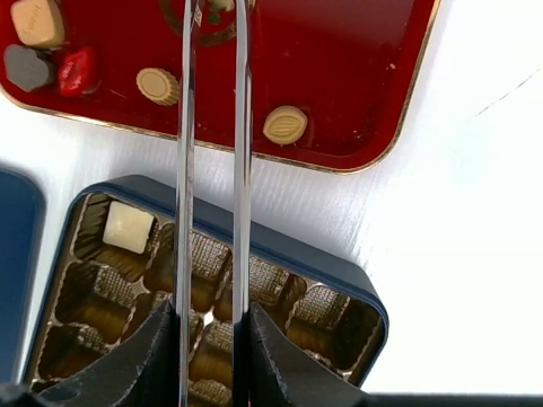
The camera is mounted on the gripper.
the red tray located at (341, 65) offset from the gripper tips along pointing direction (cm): 16
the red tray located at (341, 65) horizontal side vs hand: right
